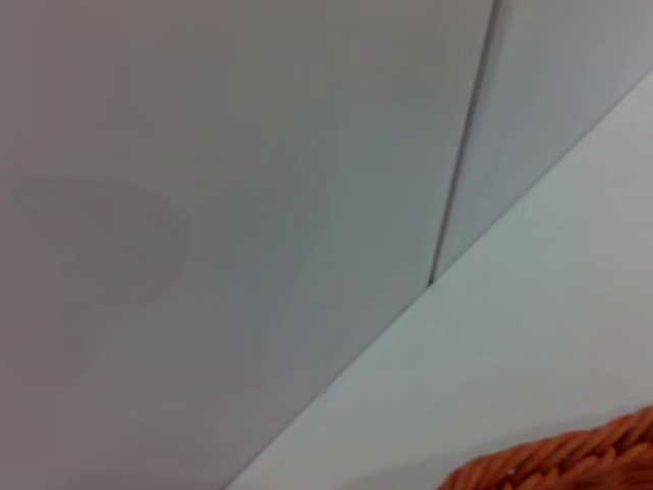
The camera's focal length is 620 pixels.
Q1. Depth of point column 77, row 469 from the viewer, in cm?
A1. Close to 18.8 cm.

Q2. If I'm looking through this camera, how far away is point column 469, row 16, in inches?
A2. Roughly 8.6 in.

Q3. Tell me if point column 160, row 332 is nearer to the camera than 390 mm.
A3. yes

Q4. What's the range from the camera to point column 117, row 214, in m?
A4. 0.144 m or so.

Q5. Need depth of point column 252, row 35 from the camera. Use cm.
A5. About 14.5 cm from the camera.

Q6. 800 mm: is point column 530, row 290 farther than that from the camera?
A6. no

